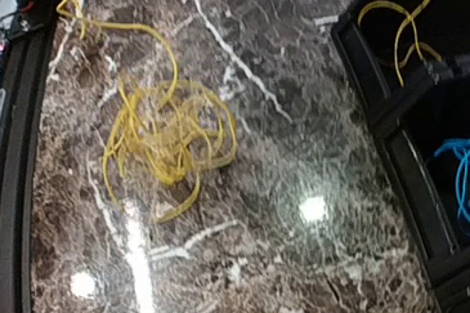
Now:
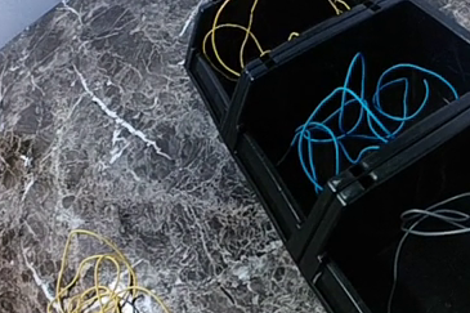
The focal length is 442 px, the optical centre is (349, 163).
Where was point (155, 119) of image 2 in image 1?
[279, 71]
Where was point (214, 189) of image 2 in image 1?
[338, 172]
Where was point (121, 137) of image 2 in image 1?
[235, 77]
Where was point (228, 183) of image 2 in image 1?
[355, 170]
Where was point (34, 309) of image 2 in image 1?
[87, 234]
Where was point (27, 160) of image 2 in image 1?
[113, 64]
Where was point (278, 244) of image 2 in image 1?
[400, 253]
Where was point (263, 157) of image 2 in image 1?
[422, 164]
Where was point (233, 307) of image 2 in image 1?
[337, 305]
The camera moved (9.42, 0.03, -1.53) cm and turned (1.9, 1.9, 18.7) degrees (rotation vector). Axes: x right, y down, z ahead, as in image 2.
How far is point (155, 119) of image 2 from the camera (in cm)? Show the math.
Match in image 1: (279, 71)
Lens distortion: too large to triangulate
Depth ~ 40.7 cm
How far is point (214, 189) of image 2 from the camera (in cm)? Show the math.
Match in image 1: (338, 172)
Lens distortion: too large to triangulate
Depth ~ 34.5 cm
